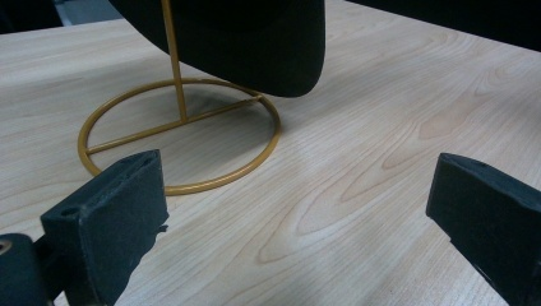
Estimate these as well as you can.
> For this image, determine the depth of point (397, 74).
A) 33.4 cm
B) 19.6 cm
A)
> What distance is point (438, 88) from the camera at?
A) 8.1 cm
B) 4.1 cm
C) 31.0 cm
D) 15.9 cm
C)
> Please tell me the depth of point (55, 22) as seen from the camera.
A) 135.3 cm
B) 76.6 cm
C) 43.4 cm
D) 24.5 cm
A)
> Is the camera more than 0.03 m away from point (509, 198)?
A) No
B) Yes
B)
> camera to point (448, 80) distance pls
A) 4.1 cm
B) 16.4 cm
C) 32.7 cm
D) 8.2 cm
C)
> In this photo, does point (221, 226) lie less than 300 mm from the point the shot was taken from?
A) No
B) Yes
B)
